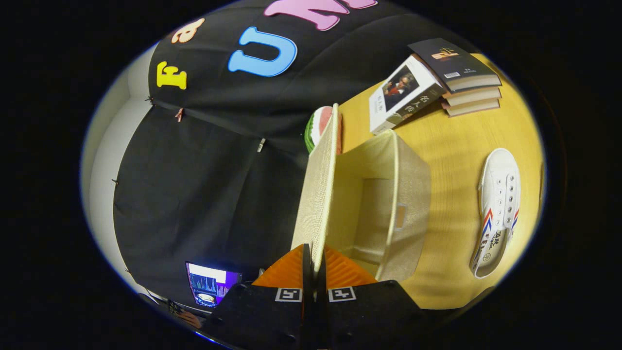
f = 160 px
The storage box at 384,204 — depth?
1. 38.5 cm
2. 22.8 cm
1
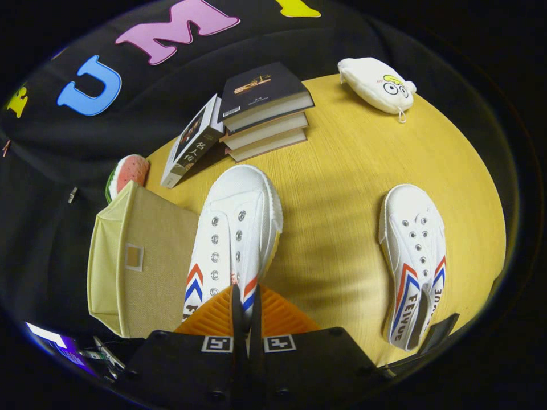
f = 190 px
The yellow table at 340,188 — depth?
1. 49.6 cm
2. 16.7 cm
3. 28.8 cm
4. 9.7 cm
3
